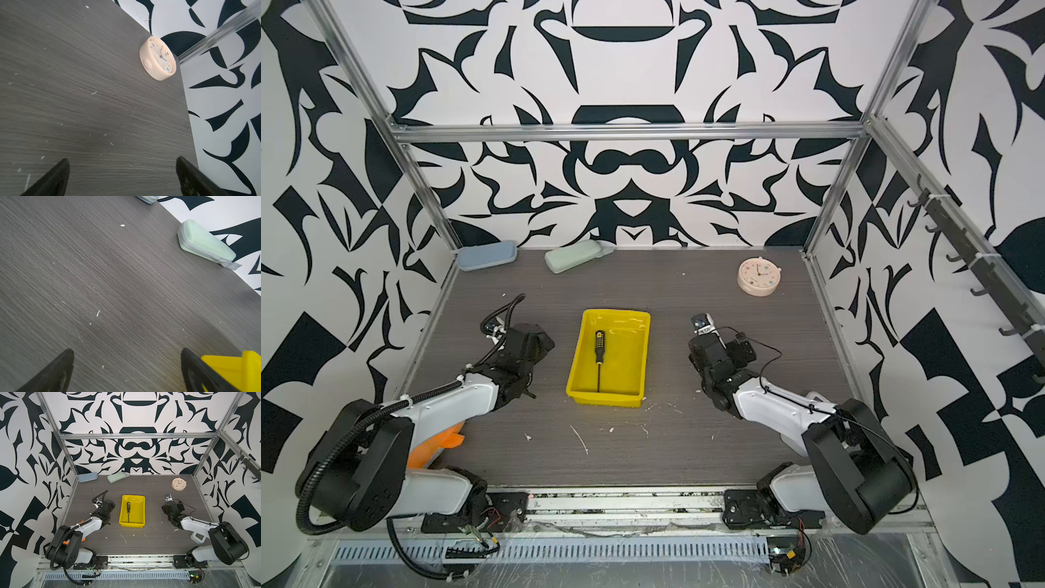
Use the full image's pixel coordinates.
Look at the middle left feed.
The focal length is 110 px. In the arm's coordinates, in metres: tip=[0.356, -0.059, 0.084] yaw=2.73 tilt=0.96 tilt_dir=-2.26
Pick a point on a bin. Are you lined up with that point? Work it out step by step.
Bin: pixel (247, 369)
Spot straight below the gripper: (104, 355)
Gap right in the picture ≈ 0.162 m
Gap up in the picture ≈ -0.017 m
Picture right, in the arm's axes = (cos(yaw), sin(yaw)) = (cos(2.73), sin(2.73)) = (-0.916, 0.400)
Picture up, in the arm's axes = (-sin(yaw), cos(yaw)) = (-0.400, -0.916)
Move = gap right × picture right + gap up × picture up = 0.162 × (-0.916, 0.400) + (-0.017) × (-0.400, -0.916) = (-0.142, 0.080) m
Goal = tip + move = (0.356, -0.059) + (-0.142, 0.080) = (0.214, 0.021) m
Length of the move = √((-0.142)² + 0.080²) = 0.163 m
Lined up (within 0.02 m)? 0.163 ≥ 0.02, so no
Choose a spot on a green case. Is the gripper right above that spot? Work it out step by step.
Green case: pixel (203, 242)
Spot straight below the gripper: (104, 355)
Gap right in the picture ≈ 0.239 m
Gap up in the picture ≈ 0.242 m
Picture right, in the arm's axes = (cos(yaw), sin(yaw)) = (cos(2.73), sin(2.73)) = (-0.916, 0.400)
Picture up, in the arm's axes = (-sin(yaw), cos(yaw)) = (-0.400, -0.916)
Move = gap right × picture right + gap up × picture up = 0.239 × (-0.916, 0.400) + 0.242 × (-0.400, -0.916) = (-0.316, -0.126) m
Goal = tip + move = (0.356, -0.059) + (-0.316, -0.126) = (0.040, -0.185) m
Length of the move = √((-0.316)² + (-0.126)²) = 0.340 m
Lined up (within 0.02 m)? 0.340 ≥ 0.02, so no
